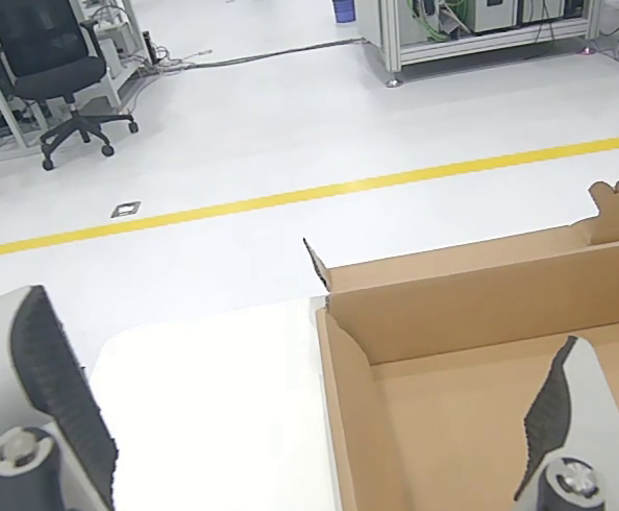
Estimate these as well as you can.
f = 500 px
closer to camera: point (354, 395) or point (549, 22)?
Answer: Point (354, 395)
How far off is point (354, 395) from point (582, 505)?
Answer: 9.8 in
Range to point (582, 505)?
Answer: 2.8 in
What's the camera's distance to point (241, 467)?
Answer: 13.8 in
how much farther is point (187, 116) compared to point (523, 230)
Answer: 57.0 in
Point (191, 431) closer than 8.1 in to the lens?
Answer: No
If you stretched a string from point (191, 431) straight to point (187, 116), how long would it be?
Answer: 120.4 in
